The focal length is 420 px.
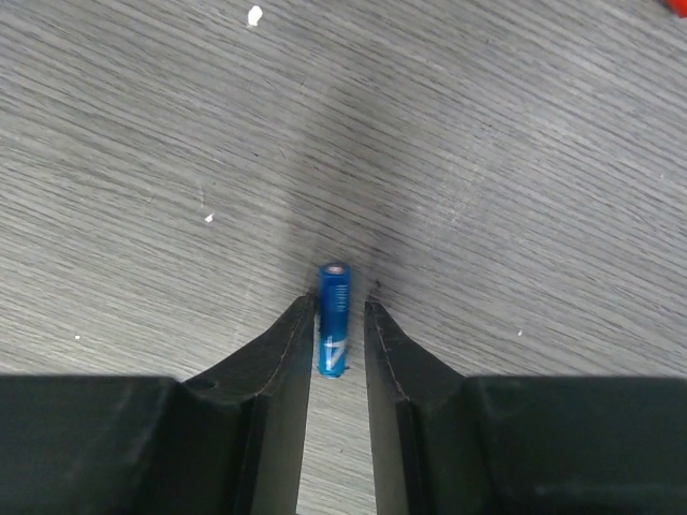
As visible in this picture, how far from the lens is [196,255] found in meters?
0.144

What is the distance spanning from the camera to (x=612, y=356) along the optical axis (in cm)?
15.3

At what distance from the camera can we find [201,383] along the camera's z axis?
0.073m

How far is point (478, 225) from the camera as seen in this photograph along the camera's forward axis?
0.135 m

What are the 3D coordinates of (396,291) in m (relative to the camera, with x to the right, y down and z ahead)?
(0.018, 0.012, 0.146)

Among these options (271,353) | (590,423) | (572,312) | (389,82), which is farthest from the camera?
(572,312)

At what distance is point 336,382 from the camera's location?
164mm

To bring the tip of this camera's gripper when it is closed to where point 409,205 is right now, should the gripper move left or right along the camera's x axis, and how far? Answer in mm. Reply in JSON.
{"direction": "right", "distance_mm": 23}

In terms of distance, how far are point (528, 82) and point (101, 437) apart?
0.415ft

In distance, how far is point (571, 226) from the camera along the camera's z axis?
13.3 centimetres

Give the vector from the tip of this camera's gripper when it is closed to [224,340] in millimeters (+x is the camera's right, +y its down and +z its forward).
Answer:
(-43, 14, 9)

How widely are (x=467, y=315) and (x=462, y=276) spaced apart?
0.016 meters

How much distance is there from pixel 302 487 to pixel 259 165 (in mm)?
147

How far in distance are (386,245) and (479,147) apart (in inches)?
1.63

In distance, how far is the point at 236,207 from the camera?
0.448 feet

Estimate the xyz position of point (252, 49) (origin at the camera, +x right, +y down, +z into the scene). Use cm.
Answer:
(-2.6, -5.8, 11.7)

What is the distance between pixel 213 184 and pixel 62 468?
0.369 ft

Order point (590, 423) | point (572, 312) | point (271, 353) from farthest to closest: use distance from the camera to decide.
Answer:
point (572, 312) → point (271, 353) → point (590, 423)

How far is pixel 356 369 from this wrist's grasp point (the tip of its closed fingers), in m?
0.029

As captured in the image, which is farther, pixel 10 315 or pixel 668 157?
pixel 10 315

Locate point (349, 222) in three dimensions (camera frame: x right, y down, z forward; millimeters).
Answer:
(1, -11, 137)

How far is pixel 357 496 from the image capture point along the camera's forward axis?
0.191 m

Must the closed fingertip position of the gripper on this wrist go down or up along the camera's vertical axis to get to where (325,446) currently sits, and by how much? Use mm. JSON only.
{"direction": "down", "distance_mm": 63}

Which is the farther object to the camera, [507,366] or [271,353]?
[507,366]

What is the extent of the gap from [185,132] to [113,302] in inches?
2.79

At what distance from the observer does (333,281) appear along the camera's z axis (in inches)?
5.53
